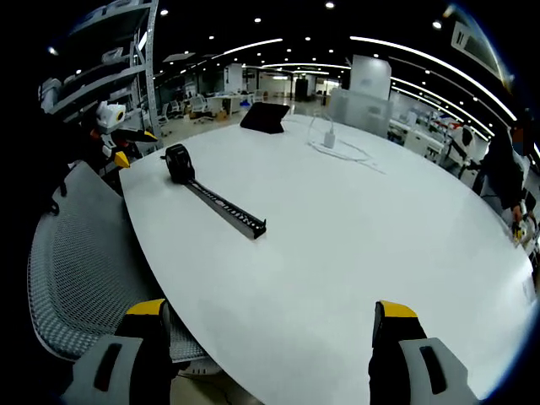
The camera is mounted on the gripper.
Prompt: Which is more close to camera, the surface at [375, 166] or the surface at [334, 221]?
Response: the surface at [334, 221]

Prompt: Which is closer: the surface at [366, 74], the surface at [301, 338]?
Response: the surface at [301, 338]

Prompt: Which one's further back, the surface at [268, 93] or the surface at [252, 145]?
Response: the surface at [268, 93]

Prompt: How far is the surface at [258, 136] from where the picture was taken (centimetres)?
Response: around 58.2 centimeters

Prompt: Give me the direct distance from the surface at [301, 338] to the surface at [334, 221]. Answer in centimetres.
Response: around 18.7 centimeters

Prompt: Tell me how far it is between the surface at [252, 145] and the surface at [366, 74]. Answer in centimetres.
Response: around 490.9 centimeters

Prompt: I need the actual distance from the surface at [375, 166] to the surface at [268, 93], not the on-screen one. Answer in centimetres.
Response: around 570.1 centimeters

